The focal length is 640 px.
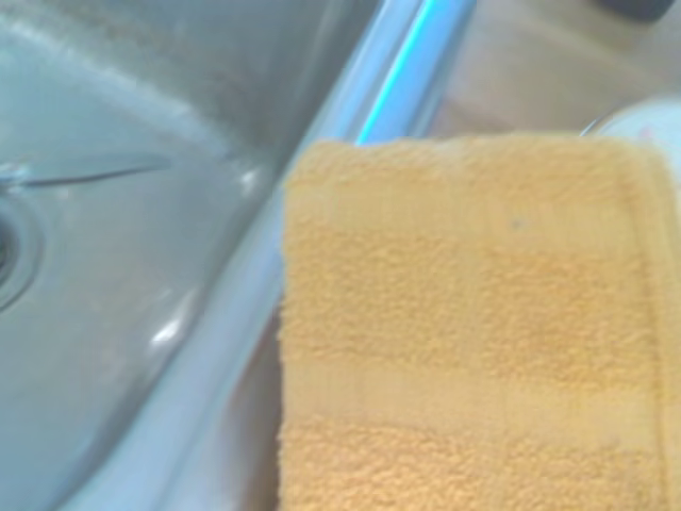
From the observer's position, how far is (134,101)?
484mm

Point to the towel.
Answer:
(468, 329)
